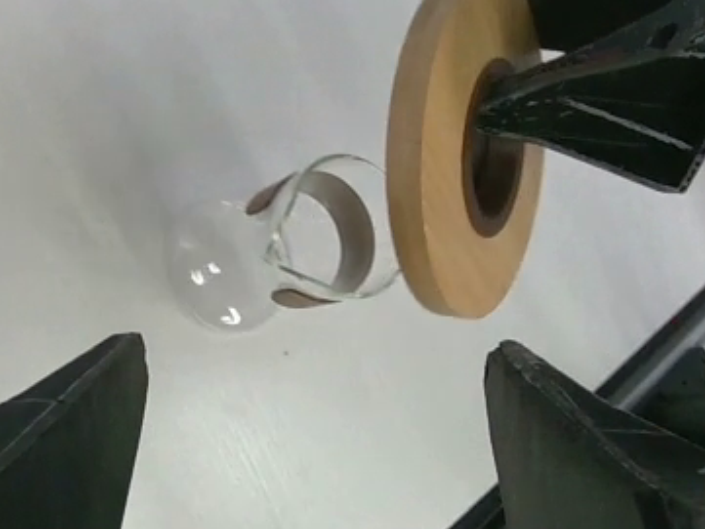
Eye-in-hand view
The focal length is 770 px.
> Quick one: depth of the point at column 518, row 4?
~28.0 cm.
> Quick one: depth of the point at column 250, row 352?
~48.2 cm.
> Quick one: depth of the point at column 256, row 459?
~47.4 cm.
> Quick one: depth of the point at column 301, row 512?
~48.6 cm.
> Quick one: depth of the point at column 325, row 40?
~55.4 cm.
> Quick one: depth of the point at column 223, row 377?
~46.9 cm.
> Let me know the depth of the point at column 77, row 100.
~44.1 cm.
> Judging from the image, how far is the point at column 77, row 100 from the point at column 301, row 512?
~29.0 cm.
